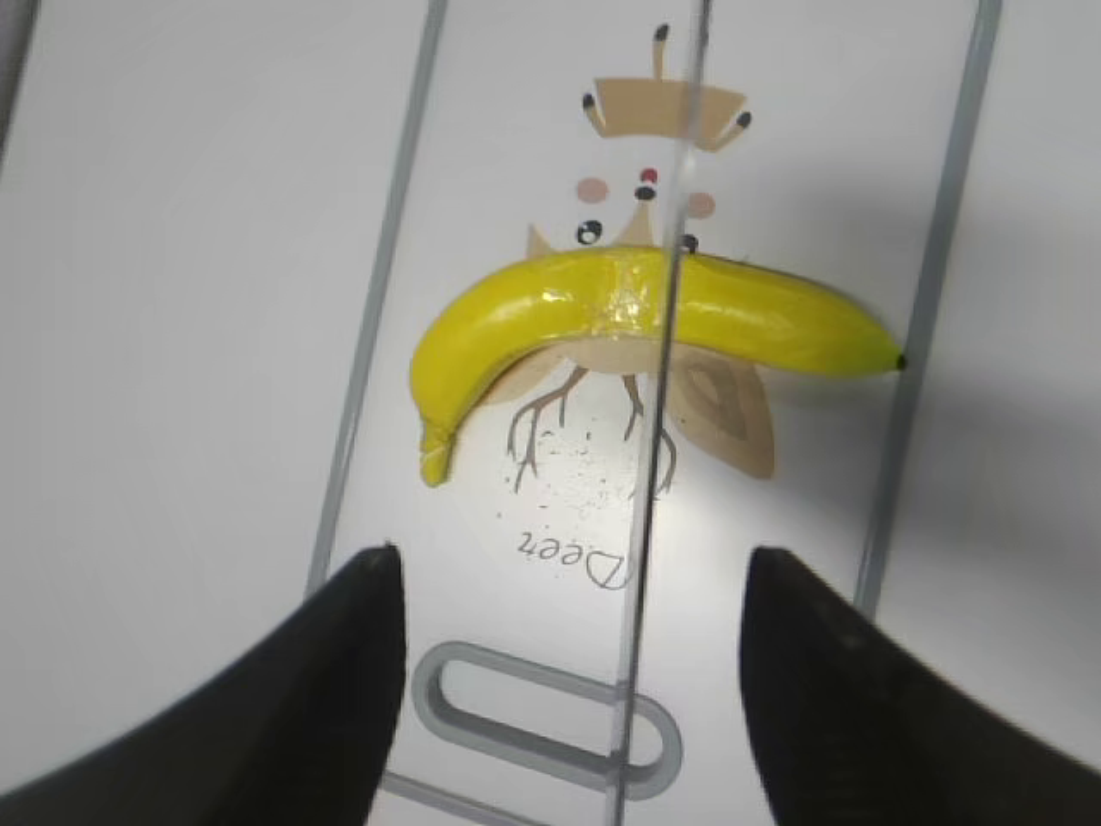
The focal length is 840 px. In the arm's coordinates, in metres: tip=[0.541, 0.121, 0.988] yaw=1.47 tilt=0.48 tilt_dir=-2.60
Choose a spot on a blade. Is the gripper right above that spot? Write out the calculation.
Blade: pixel (649, 477)
Where the gripper would land: (726, 485)
Gap right in the picture ≈ -0.029 m
Gap up in the picture ≈ 0.002 m
Picture right, in the arm's axes = (cos(yaw), sin(yaw)) = (cos(1.47), sin(1.47)) = (0.101, 0.995)
Picture up, in the arm's axes = (-sin(yaw), cos(yaw)) = (-0.995, 0.101)
Move = gap right · picture right + gap up · picture up = -0.029 · (0.101, 0.995) + 0.002 · (-0.995, 0.101) = (-0.005, -0.029) m
New position = tip + move = (0.541, 0.121) + (-0.005, -0.029) = (0.536, 0.092) m
Length of the move = √((-0.005)² + (-0.029)²) = 0.029 m
Lined up (within 0.02 m)? 0.029 ≥ 0.02, so no
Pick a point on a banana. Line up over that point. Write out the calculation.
Banana: pixel (518, 317)
Where the gripper would land: (726, 485)
Gap right in the picture ≈ -0.073 m
Gap up in the picture ≈ 0.062 m
Picture right, in the arm's axes = (cos(yaw), sin(yaw)) = (cos(1.47), sin(1.47)) = (0.101, 0.995)
Picture up, in the arm's axes = (-sin(yaw), cos(yaw)) = (-0.995, 0.101)
Move = gap right · picture right + gap up · picture up = -0.073 · (0.101, 0.995) + 0.062 · (-0.995, 0.101) = (-0.069, -0.066) m
New position = tip + move = (0.541, 0.121) + (-0.069, -0.066) = (0.472, 0.055) m
Length of the move = √((-0.069)² + (-0.066)²) = 0.095 m
Already lined up (within 0.02 m)? 0.095 ≥ 0.02, so no
